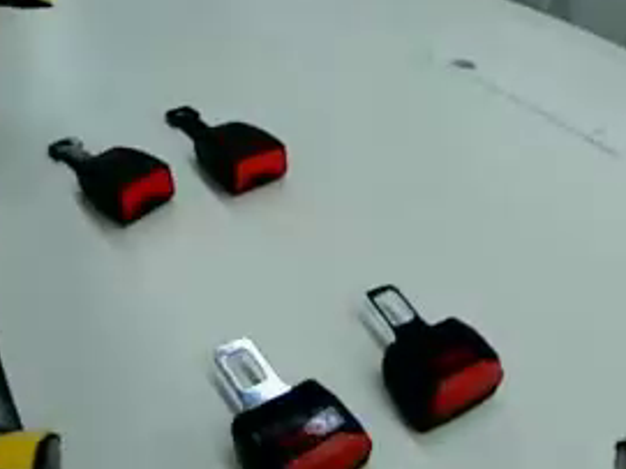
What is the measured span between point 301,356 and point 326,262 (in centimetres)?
7.7

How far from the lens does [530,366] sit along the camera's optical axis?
0.855 feet

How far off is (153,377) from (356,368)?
0.357 ft

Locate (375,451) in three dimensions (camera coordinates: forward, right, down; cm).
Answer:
(21.8, 3.0, 10.5)

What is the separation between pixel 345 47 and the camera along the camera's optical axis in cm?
65.9

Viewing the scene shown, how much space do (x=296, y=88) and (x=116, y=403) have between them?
0.40 metres

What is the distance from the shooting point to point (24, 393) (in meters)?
0.22

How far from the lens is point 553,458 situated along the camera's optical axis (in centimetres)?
21.4

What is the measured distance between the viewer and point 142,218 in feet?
1.11

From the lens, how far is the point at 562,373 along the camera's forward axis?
0.26m

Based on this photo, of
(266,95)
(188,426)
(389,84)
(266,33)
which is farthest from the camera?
(266,33)

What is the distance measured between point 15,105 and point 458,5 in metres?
0.92

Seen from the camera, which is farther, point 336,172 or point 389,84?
point 389,84

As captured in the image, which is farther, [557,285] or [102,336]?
[557,285]

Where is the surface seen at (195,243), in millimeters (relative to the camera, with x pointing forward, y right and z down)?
(321, -79, 6)

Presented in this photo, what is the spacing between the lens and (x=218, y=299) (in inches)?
11.26

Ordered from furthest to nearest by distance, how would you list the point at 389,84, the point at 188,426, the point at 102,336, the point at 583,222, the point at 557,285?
the point at 389,84 → the point at 583,222 → the point at 557,285 → the point at 102,336 → the point at 188,426

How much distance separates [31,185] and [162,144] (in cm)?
12.4

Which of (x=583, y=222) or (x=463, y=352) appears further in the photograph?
(x=583, y=222)

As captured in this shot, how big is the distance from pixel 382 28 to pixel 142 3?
18.30 inches

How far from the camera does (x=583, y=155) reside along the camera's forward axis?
0.47 meters

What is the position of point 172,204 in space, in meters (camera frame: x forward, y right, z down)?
(0.353, -0.105, -0.022)

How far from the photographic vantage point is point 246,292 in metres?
0.29
